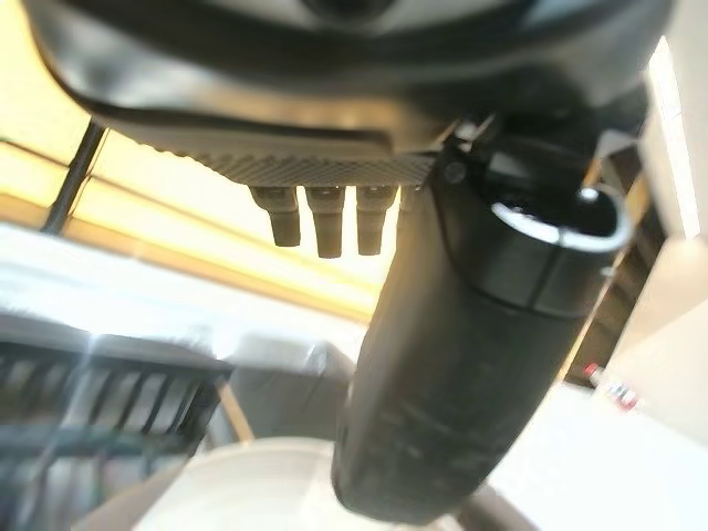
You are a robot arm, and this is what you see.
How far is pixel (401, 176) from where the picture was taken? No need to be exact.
Pixel (401, 176) sits about 8 centimeters away.

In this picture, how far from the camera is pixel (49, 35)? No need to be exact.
4 centimeters.

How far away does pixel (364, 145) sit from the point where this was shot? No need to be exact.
About 6 centimeters.

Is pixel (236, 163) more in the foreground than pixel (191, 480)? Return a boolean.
True

